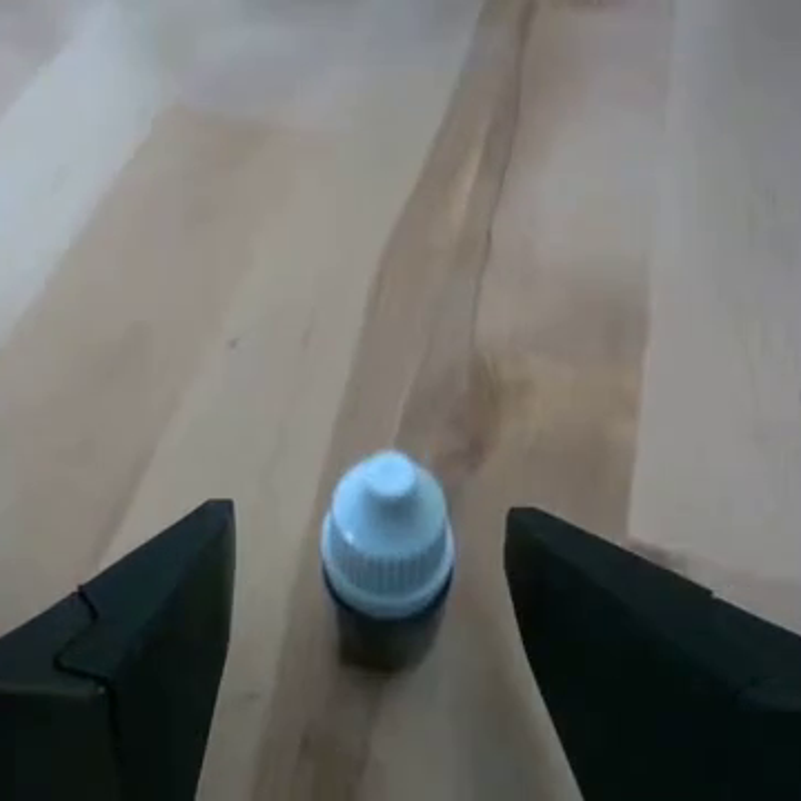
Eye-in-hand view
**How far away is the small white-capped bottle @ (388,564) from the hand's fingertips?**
Approximately 2 centimeters.

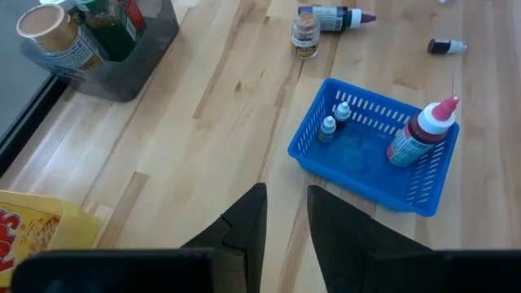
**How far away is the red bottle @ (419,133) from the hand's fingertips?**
Approximately 21 centimeters.

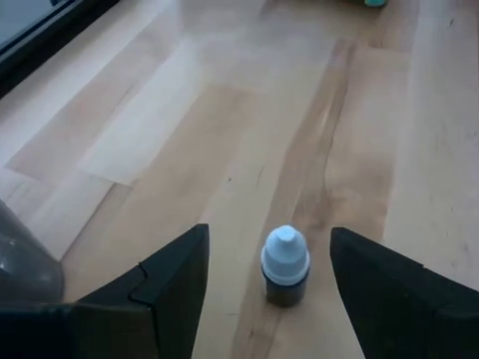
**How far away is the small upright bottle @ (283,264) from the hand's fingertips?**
Approximately 1 centimeter.

